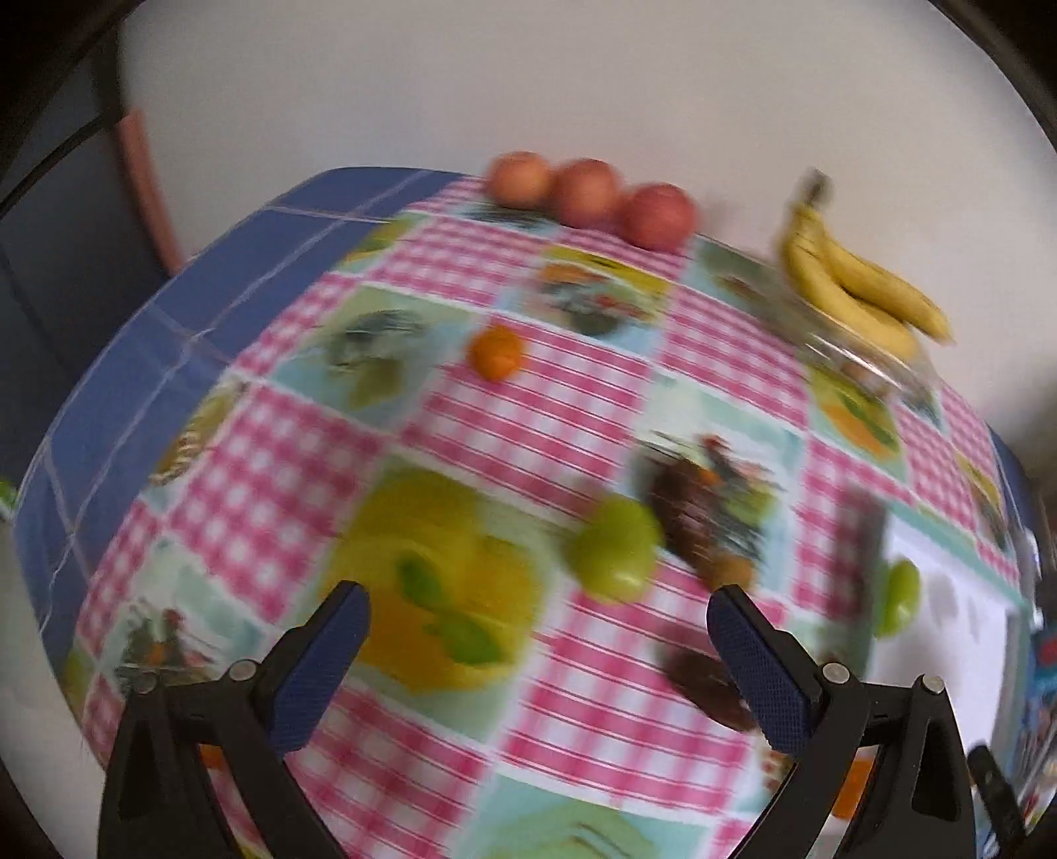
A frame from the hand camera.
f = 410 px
1. Which is the closer of the two, the smaller orange at (497, 350) or the green fruit at (611, 556)?
The green fruit.
2. is the green fruit at (611, 556) over 0.085 m wide
No.
3. What's the grasp width for the smaller orange at (497, 350)? [meters]
About 0.033 m.
